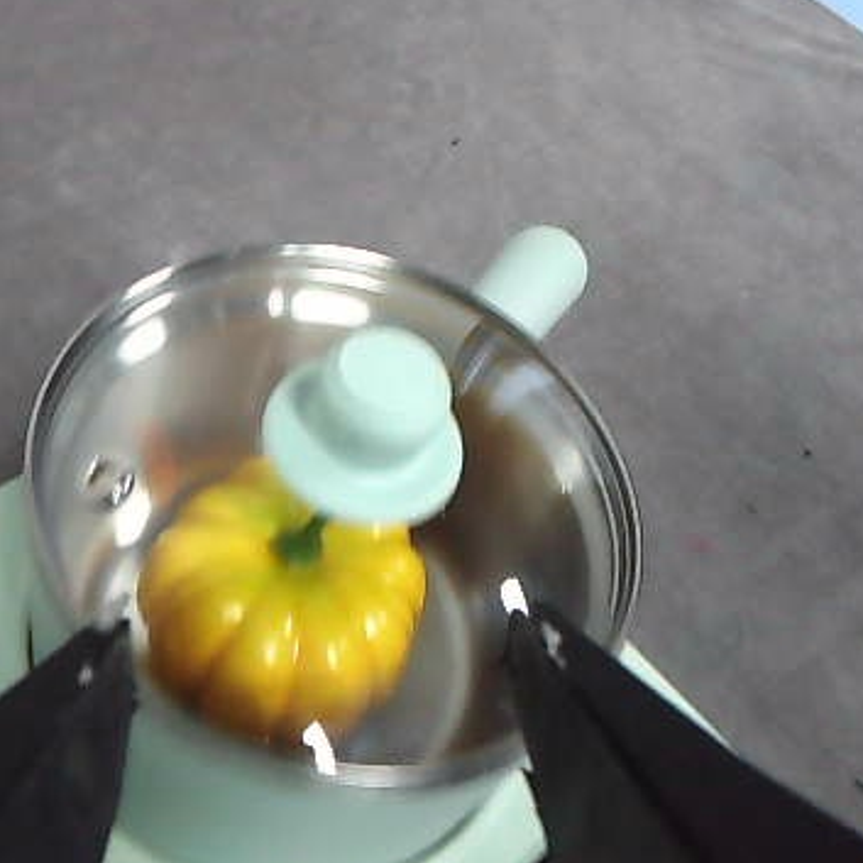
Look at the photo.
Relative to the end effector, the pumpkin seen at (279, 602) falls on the left.
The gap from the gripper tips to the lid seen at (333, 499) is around 0.133m.
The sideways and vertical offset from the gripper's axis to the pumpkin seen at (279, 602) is 0.013m left and 0.090m down.
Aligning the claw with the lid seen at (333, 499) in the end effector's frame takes 0.001m right and 0.045m down.
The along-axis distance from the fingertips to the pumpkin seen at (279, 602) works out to 0.154m.
